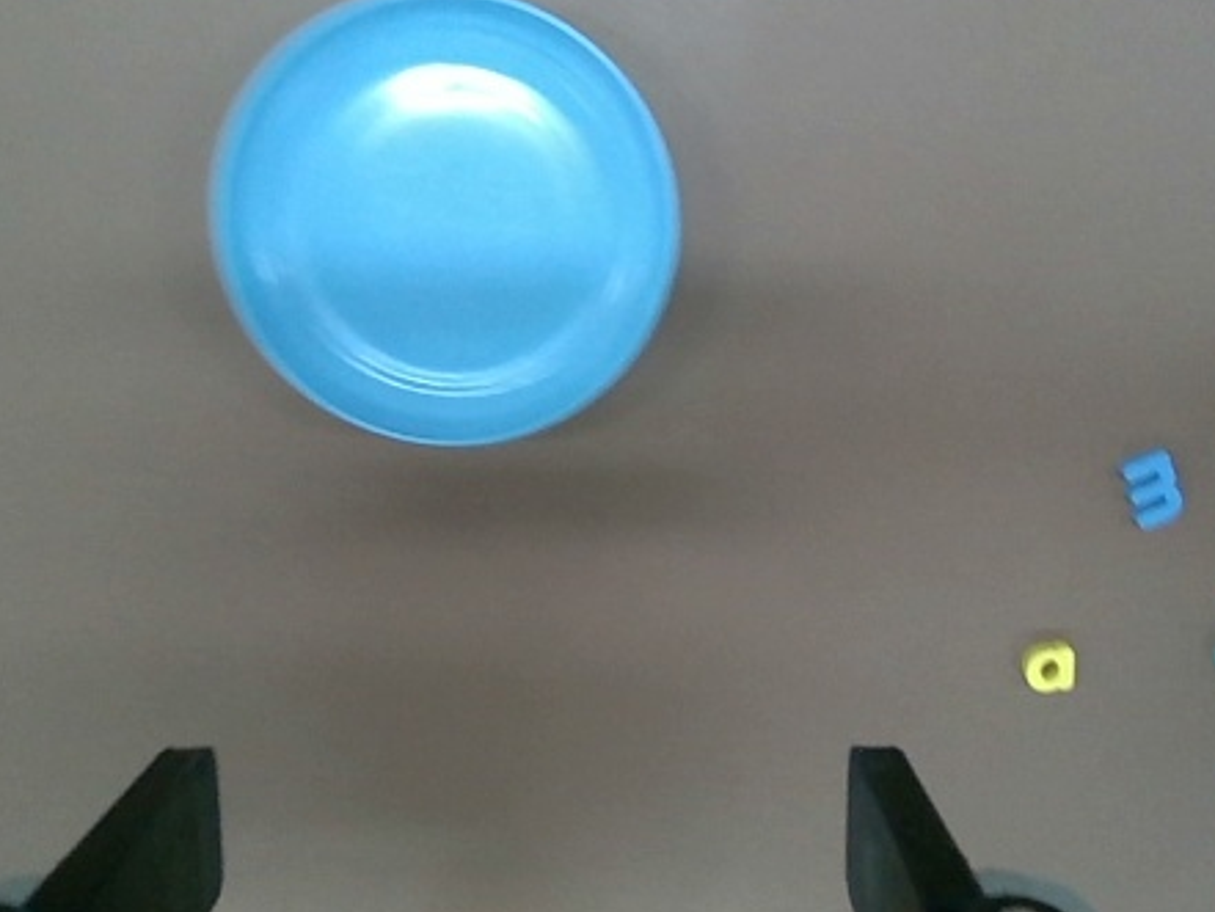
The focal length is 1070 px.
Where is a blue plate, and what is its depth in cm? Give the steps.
Pixel: (444, 210)
Endpoints: (213, 216), (676, 216)
Apparent size = 676 - 213 = 463 px
Actual size ≈ 19.7 cm
Depth = focal length · actual size / apparent size = 1070 · 19.7 / 463 = 45.5 cm
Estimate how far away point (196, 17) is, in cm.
45.5
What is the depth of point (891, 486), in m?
0.53
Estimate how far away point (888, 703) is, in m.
0.56
